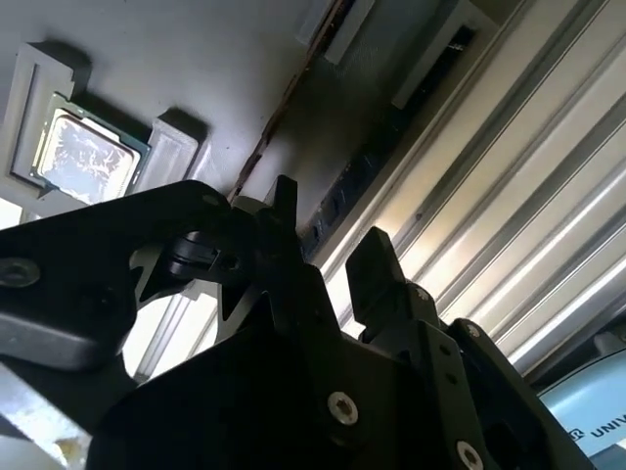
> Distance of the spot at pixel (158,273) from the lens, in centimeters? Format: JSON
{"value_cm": 9.4}
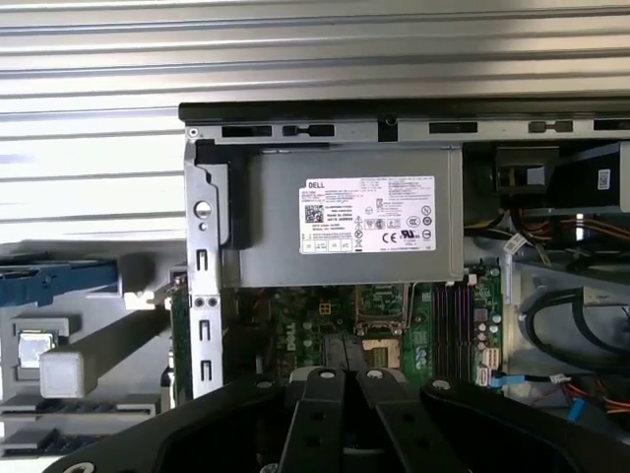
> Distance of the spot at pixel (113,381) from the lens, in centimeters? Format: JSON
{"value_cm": 37.5}
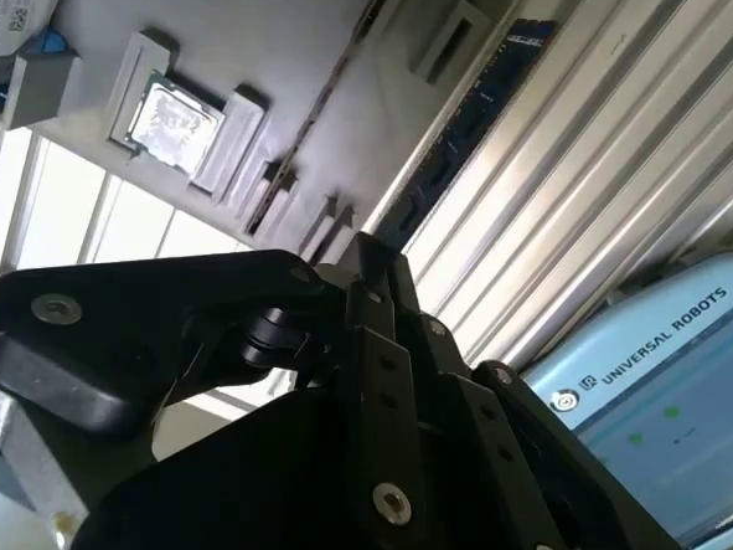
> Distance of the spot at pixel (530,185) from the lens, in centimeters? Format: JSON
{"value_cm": 26.7}
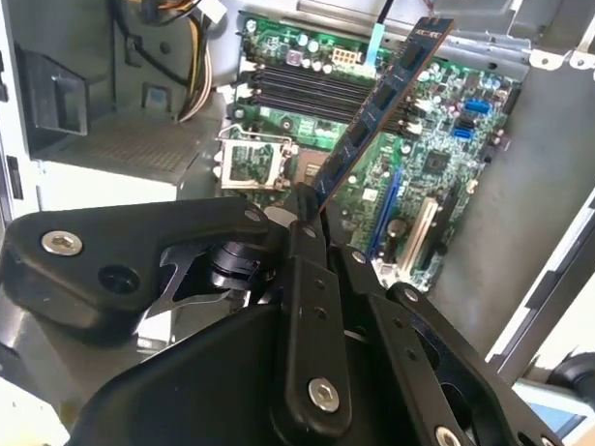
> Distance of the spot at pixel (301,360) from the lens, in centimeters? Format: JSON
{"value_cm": 6.7}
